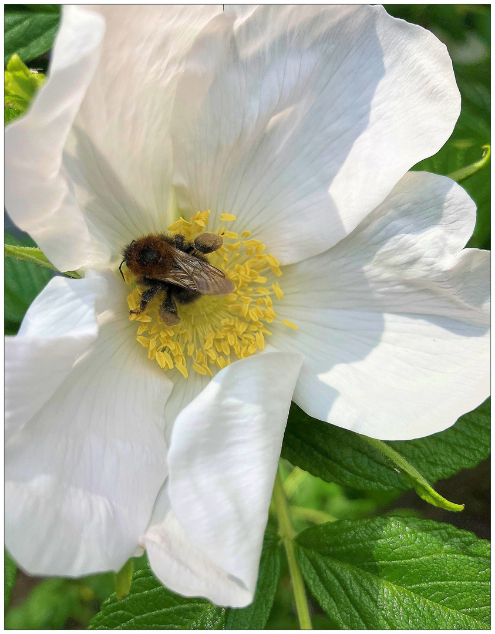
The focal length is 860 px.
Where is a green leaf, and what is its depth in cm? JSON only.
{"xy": [369, 460], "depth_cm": 11.8}
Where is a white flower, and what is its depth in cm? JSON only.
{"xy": [316, 227], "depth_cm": 11.1}
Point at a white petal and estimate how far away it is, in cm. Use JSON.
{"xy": [88, 457], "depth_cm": 10.0}
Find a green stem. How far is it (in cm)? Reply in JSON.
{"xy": [290, 554], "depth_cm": 12.0}
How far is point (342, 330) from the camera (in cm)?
11.2
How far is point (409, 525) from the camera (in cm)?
11.7
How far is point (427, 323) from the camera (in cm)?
11.1
